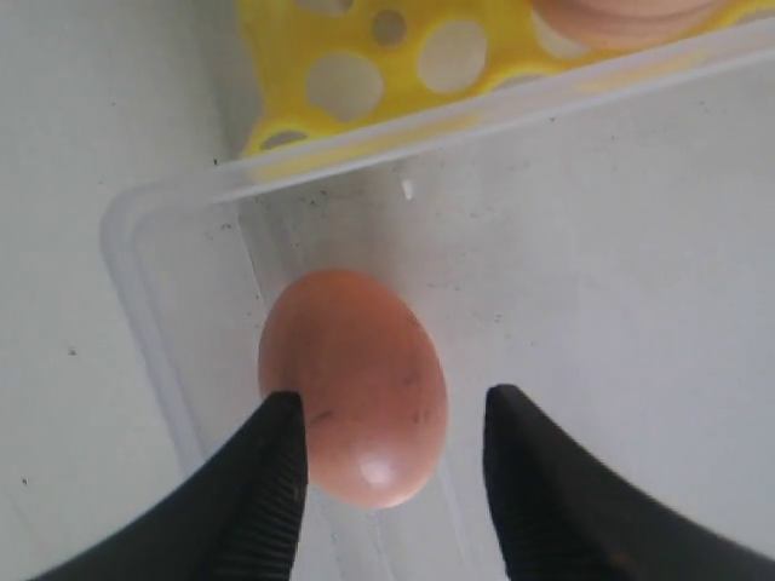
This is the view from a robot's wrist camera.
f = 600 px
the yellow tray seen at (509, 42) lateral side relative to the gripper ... Right
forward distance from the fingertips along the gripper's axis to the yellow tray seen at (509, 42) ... 2.3 centimetres
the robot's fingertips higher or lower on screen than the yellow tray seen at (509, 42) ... Lower
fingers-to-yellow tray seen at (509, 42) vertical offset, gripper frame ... 7.4 centimetres up
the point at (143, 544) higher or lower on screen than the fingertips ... Lower
